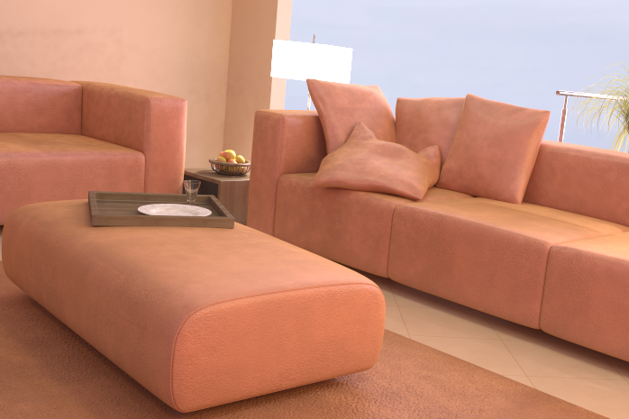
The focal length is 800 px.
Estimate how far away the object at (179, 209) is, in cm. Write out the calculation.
Opposite edges: (137, 208), (211, 210)
True size ≈ 24.9 cm
Size in the image = sqrt((211 - 137)^2 + (210 - 208)^2) = 74 px
Distance from the camera = focal length * true size / size in the image = 800 * 24.9 / 74 = 269.2 cm
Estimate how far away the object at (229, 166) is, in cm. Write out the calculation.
Opposite edges: (207, 160), (250, 166)
True size ≈ 23.4 cm
Size in the image = sqrt((250 - 207)^2 + (166 - 160)^2) = 43 px
Distance from the camera = focal length * true size / size in the image = 800 * 23.4 / 43 = 435.3 cm
